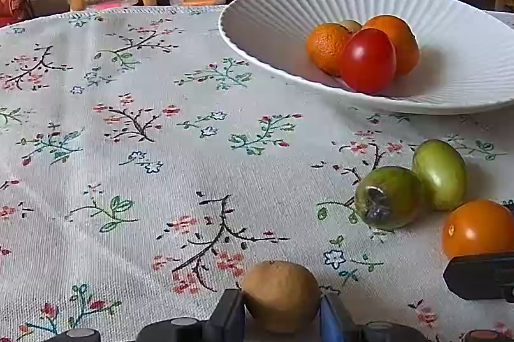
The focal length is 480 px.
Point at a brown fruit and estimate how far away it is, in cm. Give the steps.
Position in the image: (281, 297)
Edges: (280, 260), (280, 334)
Apparent size = 334 - 260 = 74 px
Actual size ≈ 2.4 cm
Depth = focal length × actual size / apparent size = 480 × 2.4 / 74 = 15.6 cm
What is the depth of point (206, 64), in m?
0.320
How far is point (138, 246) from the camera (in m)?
0.188
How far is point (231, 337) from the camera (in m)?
0.116
